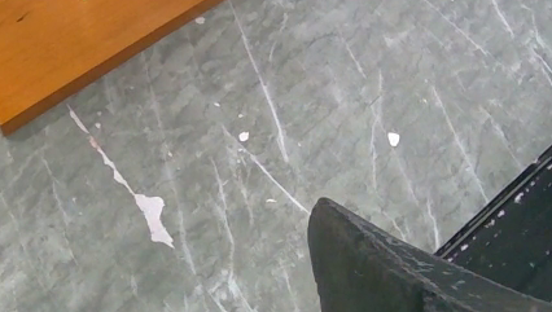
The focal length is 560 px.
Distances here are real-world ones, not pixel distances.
Give an estimate of the distance between point x=11, y=203 and point x=73, y=210.
Answer:
3.7cm
Give an estimate of the distance between point x=425, y=293 and point x=446, y=35.
Answer:
40.0cm
Give an estimate of the distance between point x=264, y=229 and point x=516, y=181.
Answer:
18.6cm
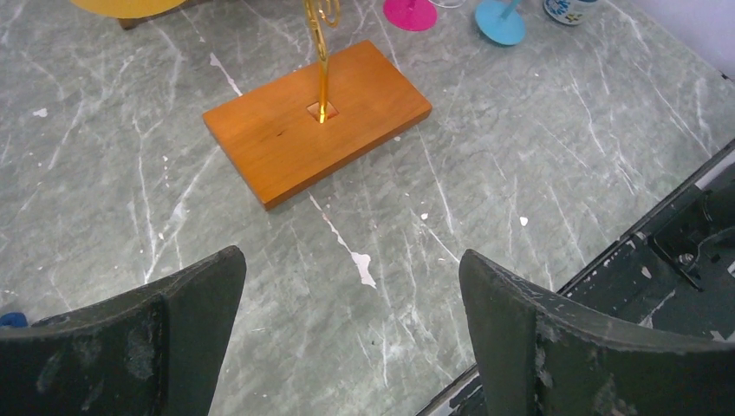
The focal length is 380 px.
Give an estimate of the distance between point x=550, y=278 and point x=191, y=85.
Answer:
42.7cm
Give an estimate of the distance between point x=628, y=93 and point x=712, y=68.
Answer:
17.4cm
Give an estimate of the distance between point x=615, y=50 and point x=276, y=240.
Answer:
53.4cm
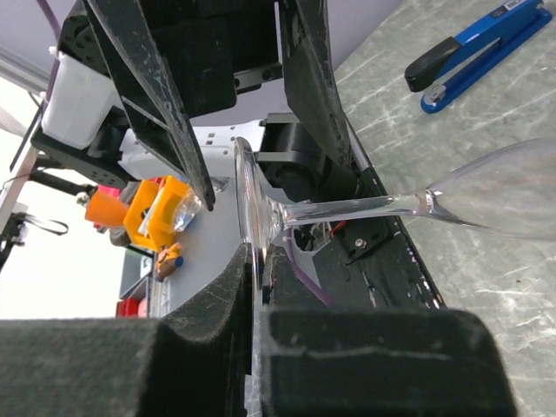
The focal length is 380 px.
Give an estimate of the distance between point x=33, y=280 and point x=188, y=314.
Answer:
297.6cm
Give an estimate of the distance between point x=443, y=250 and point x=24, y=25.
Answer:
65.1cm
Give an estimate of the distance between point x=24, y=271 and point x=298, y=101.
Answer:
293.2cm
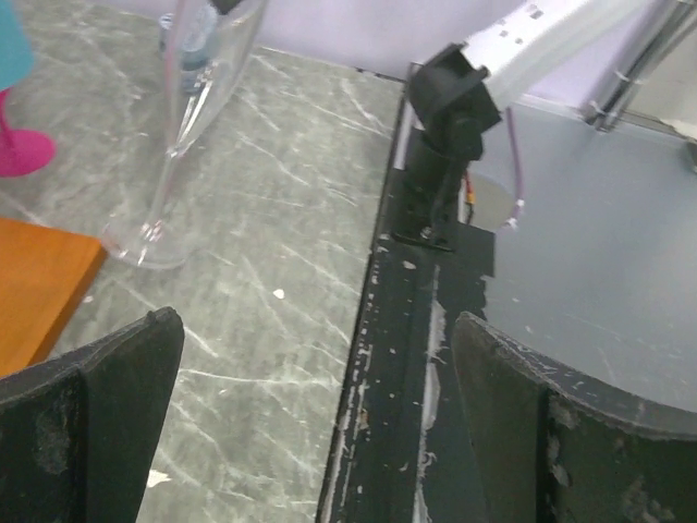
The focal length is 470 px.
Give an estimate of the distance between point x=353, y=120 and point x=40, y=146.
Answer:
36.2cm
Give an estimate of the distance between point x=26, y=327 and point x=66, y=495.
Answer:
31.5cm
Give an estimate of the distance between point x=499, y=378 and point x=344, y=112.
Answer:
56.4cm
